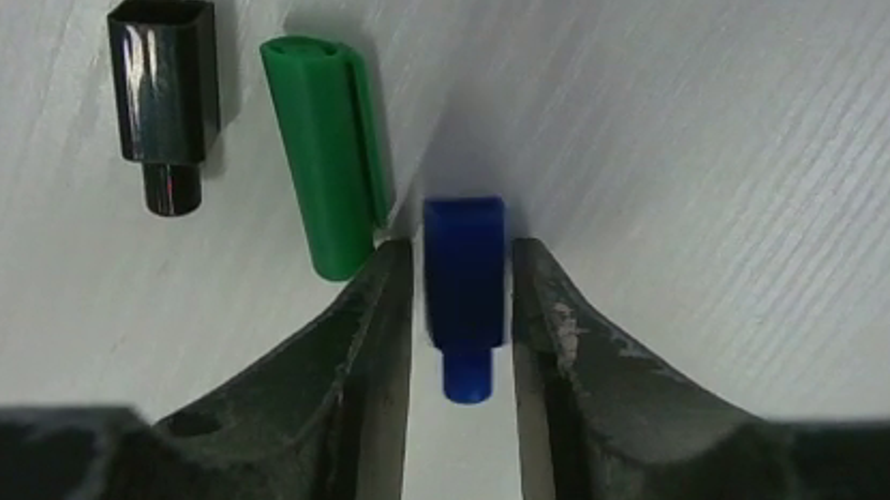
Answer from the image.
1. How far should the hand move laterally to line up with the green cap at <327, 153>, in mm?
left 20 millimetres
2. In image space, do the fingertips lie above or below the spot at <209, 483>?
above
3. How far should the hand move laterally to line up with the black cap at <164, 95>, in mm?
left 43 millimetres
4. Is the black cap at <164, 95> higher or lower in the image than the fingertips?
higher
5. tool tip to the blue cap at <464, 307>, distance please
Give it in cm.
1.1 centimetres
